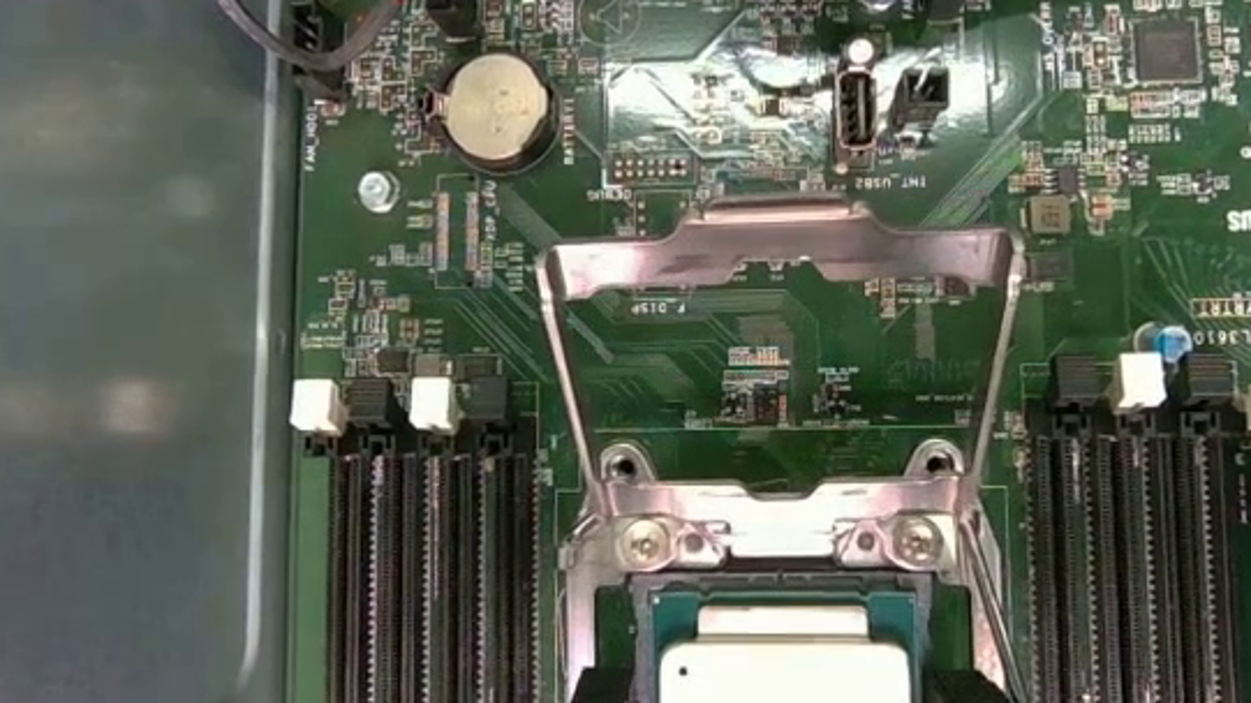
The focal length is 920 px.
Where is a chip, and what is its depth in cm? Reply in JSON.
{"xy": [1166, 45], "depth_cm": 16.6}
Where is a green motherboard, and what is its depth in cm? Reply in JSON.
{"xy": [1208, 137], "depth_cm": 16.4}
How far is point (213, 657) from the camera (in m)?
0.149
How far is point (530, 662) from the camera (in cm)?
16.1
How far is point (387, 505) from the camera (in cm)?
16.4
